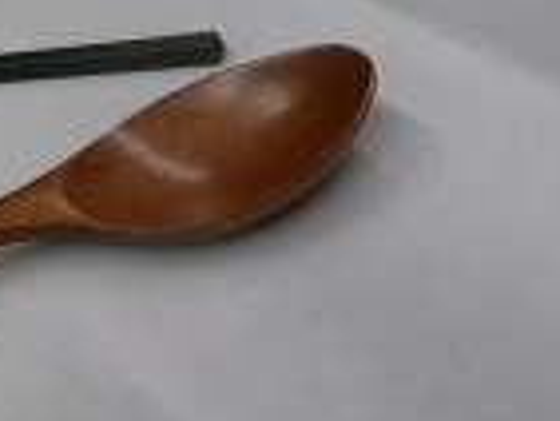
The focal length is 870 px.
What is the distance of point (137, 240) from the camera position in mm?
168

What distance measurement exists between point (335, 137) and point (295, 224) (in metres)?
0.020

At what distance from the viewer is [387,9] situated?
217 mm

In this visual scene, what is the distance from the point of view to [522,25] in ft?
0.676

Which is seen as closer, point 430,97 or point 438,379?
point 438,379

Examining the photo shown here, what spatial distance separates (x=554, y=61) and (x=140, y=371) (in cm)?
11.4

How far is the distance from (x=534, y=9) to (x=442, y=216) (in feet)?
0.222

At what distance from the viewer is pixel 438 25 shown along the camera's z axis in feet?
0.690

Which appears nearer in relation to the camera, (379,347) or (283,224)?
(379,347)

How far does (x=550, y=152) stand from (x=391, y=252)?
4.0cm

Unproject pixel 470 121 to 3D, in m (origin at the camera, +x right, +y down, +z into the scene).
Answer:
(0.040, -0.019, 0.187)

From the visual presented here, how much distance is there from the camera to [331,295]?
16.1cm

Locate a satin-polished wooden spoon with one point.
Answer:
[57, 208]

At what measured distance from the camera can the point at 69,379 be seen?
0.505 feet

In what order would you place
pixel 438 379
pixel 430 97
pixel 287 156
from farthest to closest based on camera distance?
pixel 430 97, pixel 287 156, pixel 438 379

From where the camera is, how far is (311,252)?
168 mm

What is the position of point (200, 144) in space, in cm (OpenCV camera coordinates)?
(-1.6, -1.3, 17.2)

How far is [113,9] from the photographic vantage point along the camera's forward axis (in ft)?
0.763
